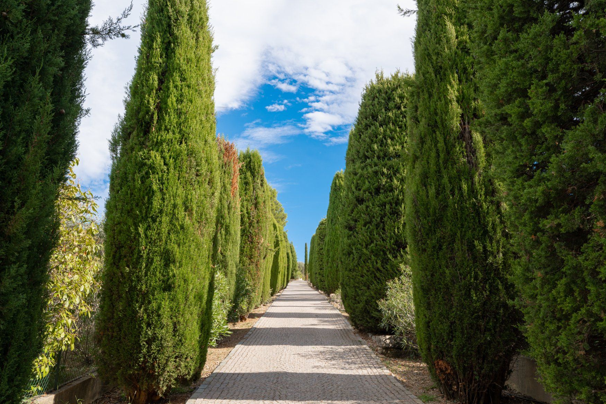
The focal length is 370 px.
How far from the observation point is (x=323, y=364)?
6881mm

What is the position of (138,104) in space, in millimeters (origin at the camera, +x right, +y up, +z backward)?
(-2206, 1318, -4963)

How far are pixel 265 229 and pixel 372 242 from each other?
628cm

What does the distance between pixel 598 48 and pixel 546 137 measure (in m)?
0.63

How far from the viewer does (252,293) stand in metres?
12.9

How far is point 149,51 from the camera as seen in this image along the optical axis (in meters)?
5.12

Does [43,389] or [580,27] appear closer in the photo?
[580,27]

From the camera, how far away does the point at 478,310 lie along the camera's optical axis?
14.7 ft

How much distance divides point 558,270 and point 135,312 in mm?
4362

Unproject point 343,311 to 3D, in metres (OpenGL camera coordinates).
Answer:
(1.69, -4.51, -15.47)

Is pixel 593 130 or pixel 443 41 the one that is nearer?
pixel 593 130

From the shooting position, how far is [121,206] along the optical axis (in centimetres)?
468

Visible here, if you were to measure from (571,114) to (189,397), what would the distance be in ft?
17.3

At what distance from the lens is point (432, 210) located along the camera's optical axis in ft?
16.0

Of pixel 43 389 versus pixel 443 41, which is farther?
pixel 443 41

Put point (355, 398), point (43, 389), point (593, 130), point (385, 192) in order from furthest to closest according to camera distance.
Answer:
point (385, 192), point (355, 398), point (43, 389), point (593, 130)

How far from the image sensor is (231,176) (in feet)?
33.4

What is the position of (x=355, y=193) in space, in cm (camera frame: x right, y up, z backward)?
(138, 24, -984)

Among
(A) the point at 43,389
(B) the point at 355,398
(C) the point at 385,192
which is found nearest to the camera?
(A) the point at 43,389

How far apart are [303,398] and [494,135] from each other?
3951mm

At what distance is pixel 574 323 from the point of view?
246cm

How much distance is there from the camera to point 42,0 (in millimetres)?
2674

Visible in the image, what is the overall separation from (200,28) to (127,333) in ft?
14.5
